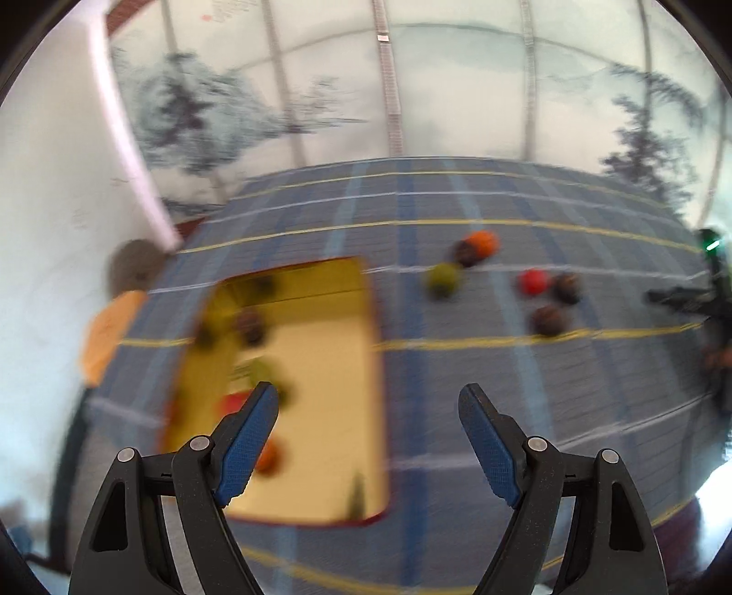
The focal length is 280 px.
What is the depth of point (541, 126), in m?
0.695
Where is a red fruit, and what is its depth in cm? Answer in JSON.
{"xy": [532, 282], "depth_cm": 26.3}
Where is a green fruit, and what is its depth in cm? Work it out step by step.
Pixel: (443, 278)
Endpoints: (426, 281), (459, 281)
Span in pixels = 459 − 426 = 33 px
Real span ≈ 3.4 cm
Distance = focal length × real span / span in pixels = 280 × 3.4 / 33 = 28.8 cm
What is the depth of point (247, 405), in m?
0.089
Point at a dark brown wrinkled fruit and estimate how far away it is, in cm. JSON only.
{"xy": [547, 319], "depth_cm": 23.1}
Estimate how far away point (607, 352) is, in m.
0.210
